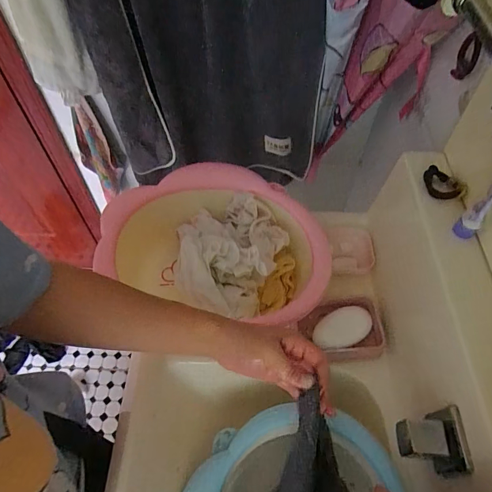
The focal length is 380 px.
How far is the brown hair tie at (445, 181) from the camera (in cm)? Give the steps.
Edge pixels: (423, 172), (459, 196)
Real size ≈ 5.7 cm
Size in the image = √((459 - 423)² + (196 - 172)²) = 43 px
Depth = focal length × real size / size in the image = 380 × 5.7 / 43 = 50.4 cm
